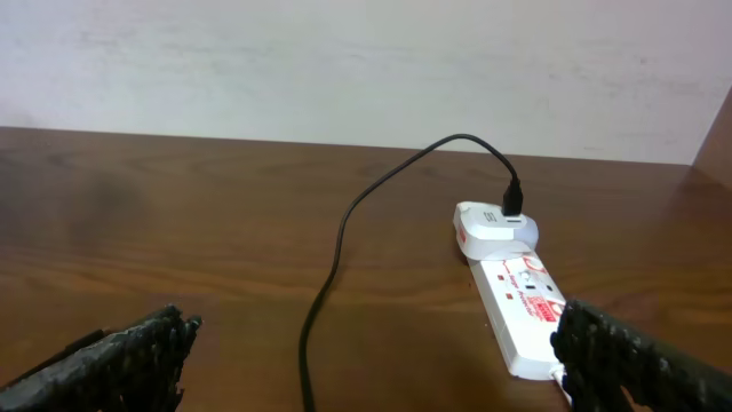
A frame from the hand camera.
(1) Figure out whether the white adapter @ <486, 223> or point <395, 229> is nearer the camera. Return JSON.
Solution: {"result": "white adapter @ <486, 223>"}
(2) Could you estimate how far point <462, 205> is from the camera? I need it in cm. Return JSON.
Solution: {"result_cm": 38.3}
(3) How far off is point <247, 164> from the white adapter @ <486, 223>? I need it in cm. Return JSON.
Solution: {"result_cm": 36.2}
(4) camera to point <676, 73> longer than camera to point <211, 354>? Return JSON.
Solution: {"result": true}
